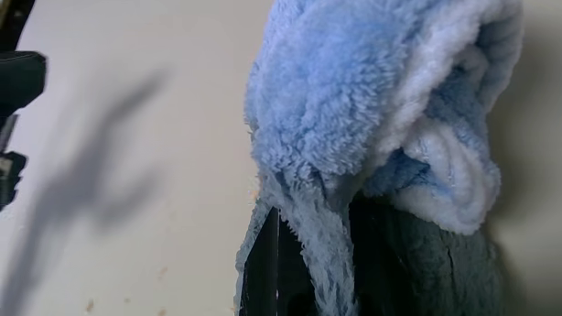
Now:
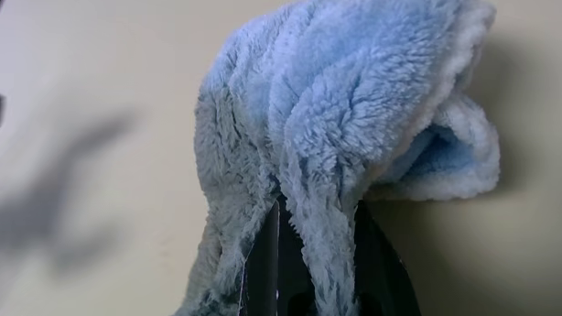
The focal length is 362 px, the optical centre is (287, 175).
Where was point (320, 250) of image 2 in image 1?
moved
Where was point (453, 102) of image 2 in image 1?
moved
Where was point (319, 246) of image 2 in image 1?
moved
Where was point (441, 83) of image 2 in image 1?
moved
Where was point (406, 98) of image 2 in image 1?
moved
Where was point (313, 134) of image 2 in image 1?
moved
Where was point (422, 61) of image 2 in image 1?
moved
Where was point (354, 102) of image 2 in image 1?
moved
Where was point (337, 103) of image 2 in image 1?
moved
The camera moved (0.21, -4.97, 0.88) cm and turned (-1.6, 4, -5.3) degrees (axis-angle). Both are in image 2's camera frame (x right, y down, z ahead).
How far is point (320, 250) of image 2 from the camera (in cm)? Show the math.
Same point in image 1: it moved, so can't triangulate
Depth by eye ~ 8.1 cm
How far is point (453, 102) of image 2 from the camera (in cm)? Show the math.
Same point in image 1: it moved, so can't triangulate
Depth by eye ~ 8.9 cm
